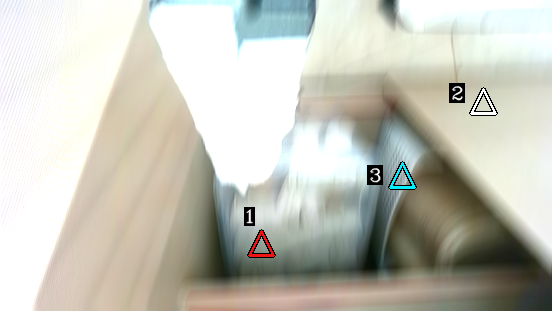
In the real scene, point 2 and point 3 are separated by 9.0 inches, point to point.
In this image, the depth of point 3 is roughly 24.6 inches.
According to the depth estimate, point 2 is 24.6 inches from the camera.
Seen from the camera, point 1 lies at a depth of 26.7 inches.
